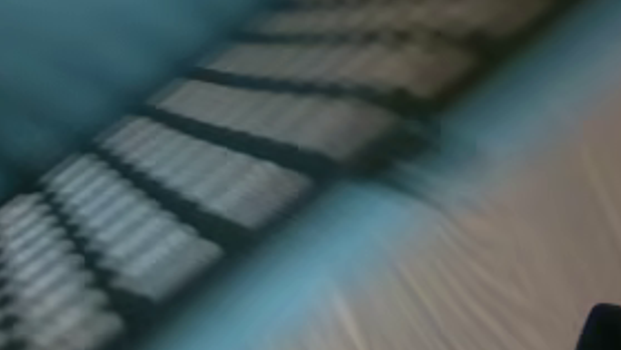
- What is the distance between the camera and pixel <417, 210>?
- 20.9 centimeters
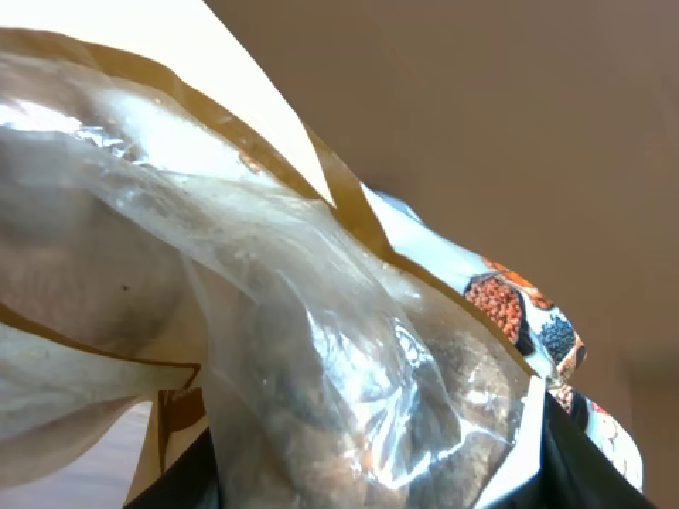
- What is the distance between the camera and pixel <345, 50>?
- 52.0 centimeters
